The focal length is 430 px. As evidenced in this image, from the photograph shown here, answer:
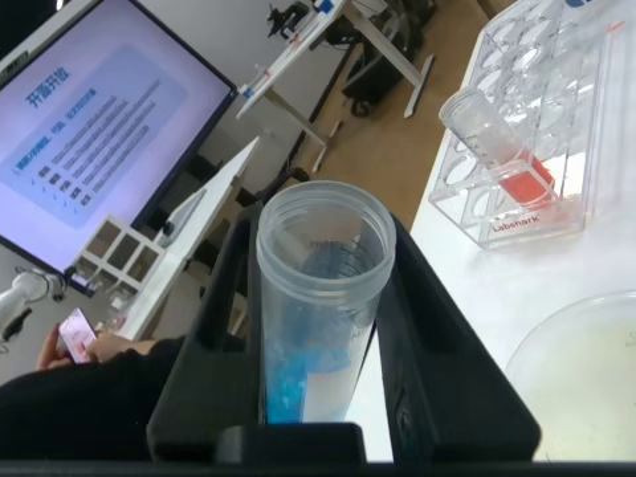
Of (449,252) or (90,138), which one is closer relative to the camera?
(449,252)

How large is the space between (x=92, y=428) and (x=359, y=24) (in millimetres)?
2441

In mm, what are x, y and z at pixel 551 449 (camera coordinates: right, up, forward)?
(126, -114, 242)

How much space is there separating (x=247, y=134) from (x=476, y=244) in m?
3.542

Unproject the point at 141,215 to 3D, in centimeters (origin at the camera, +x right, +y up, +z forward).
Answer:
(-116.5, 15.3, 272.4)

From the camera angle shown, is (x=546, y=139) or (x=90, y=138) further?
(x=90, y=138)

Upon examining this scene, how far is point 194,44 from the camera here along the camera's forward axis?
11.144 feet

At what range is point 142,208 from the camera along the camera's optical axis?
8.984 feet

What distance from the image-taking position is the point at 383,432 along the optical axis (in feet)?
1.089

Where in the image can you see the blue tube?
(313, 318)

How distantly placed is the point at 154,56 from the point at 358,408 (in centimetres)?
318.5

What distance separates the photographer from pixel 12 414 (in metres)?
0.376

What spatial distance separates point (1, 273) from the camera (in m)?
2.400

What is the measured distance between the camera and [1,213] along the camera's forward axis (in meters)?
2.261

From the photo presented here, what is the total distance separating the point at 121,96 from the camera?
2765mm

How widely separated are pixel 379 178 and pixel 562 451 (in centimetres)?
211.6

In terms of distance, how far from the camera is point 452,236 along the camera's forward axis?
415 millimetres

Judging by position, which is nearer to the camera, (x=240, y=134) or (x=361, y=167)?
(x=361, y=167)
